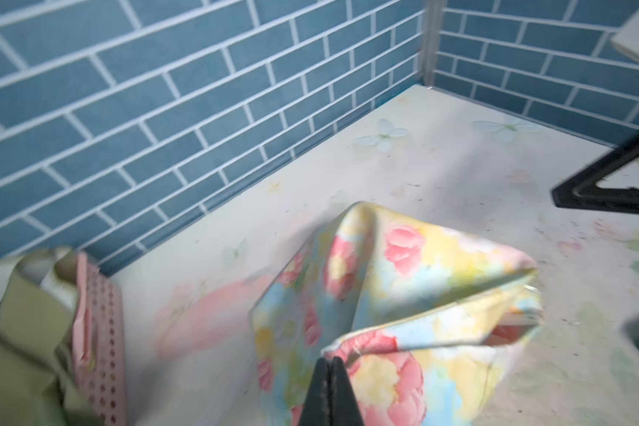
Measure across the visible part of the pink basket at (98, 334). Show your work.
True size: about 6.7 cm
Edge pixels: (71, 339), (123, 338)
Apparent size = sqrt((123 - 71)^2 + (339 - 338)^2) = 52 px
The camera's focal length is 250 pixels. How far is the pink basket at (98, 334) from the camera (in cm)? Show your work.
Depth = focal length * true size / apparent size = 250 * 6.7 / 52 = 32.2 cm
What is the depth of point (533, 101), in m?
0.52
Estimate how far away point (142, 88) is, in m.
0.34
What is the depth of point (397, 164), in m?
0.47
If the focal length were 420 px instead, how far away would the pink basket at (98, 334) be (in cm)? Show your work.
Depth = focal length * true size / apparent size = 420 * 6.7 / 52 = 54.1 cm
